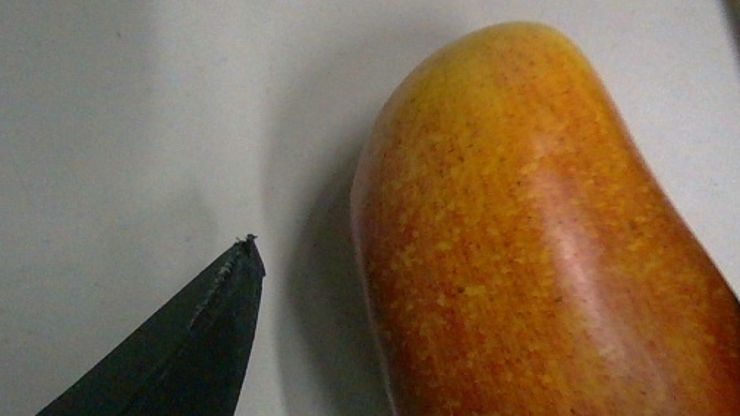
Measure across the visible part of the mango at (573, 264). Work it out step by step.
Physical span ≈ 4.9 cm
Opposite edges: (373, 317), (690, 234)
Apparent span = √((690 - 373)² + (317 - 234)²) = 328 px
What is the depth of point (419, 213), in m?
0.083
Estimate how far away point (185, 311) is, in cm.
8.0
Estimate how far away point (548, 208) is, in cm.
8.2
